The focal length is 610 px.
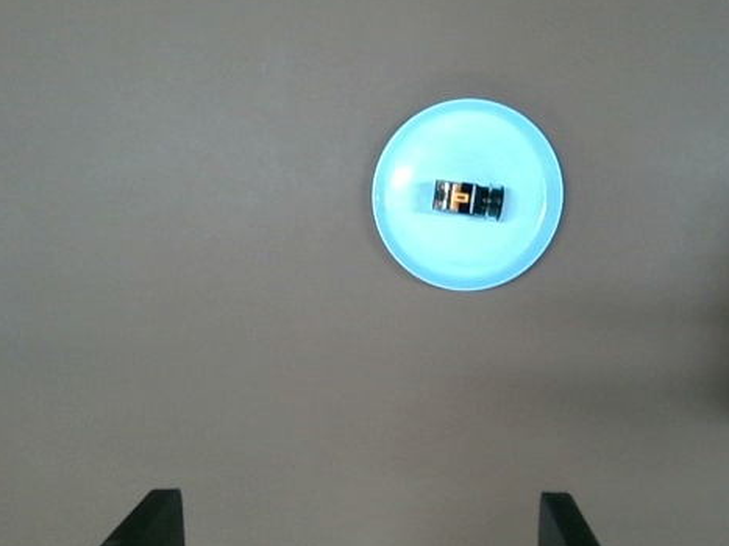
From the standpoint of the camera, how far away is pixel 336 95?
61.8cm

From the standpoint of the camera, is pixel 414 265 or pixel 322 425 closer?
pixel 414 265

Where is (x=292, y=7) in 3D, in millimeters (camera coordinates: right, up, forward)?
(-71, 265, 617)

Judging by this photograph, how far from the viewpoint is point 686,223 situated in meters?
0.578

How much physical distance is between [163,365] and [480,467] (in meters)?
0.360

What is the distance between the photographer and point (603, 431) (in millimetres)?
607

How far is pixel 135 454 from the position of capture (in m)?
0.685

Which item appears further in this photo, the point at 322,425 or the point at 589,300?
the point at 322,425

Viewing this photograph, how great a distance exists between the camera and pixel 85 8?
0.648 m

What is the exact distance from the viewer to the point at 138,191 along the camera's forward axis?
65.7cm

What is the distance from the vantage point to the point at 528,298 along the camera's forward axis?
0.607 m

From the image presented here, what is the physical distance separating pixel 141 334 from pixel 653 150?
56.5 centimetres

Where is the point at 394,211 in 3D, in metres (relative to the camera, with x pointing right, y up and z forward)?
(0.031, 0.061, 0.611)

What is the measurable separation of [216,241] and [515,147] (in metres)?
0.323

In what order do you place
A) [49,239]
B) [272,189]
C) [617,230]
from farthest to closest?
[49,239]
[272,189]
[617,230]

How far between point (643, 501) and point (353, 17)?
578mm

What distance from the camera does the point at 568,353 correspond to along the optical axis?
60.5 cm

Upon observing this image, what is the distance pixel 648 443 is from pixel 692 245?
207mm

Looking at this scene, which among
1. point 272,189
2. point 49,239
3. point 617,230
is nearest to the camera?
point 617,230

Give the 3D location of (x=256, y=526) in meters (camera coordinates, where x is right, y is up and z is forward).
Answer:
(-0.120, -0.284, 0.672)

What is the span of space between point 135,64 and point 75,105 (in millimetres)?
78

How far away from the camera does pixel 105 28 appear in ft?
2.122
